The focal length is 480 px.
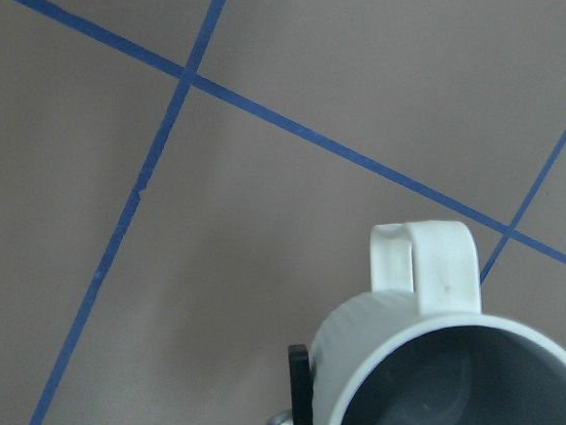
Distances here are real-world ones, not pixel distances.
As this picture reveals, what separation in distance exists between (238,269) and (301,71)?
0.189m

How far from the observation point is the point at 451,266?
0.557 feet

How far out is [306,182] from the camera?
44.2 centimetres

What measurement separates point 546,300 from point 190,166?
1.559 ft

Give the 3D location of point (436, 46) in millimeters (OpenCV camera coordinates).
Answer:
(140, -152, 438)

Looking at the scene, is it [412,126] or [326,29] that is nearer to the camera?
[326,29]

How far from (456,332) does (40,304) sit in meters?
0.339

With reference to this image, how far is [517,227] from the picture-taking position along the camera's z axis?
1.790 feet

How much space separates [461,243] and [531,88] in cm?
39.4

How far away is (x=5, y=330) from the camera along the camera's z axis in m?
0.398

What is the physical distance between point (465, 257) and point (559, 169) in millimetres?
444

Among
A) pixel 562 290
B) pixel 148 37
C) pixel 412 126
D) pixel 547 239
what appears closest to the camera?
pixel 148 37

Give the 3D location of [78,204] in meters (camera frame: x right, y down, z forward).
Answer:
(-0.167, -0.006, 0.383)

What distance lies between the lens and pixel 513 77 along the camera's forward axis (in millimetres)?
477

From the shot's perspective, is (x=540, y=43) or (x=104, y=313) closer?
(x=104, y=313)

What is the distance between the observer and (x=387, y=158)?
46.2cm

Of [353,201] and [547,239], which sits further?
[547,239]

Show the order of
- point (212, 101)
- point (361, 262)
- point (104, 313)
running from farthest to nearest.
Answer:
point (361, 262) → point (104, 313) → point (212, 101)

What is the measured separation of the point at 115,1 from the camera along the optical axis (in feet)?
1.125

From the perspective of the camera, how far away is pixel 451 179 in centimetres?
49.4

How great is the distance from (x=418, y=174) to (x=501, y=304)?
0.219 meters

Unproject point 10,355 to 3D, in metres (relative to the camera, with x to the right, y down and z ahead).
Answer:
(-0.237, 0.125, 0.407)

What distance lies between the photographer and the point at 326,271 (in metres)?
0.483
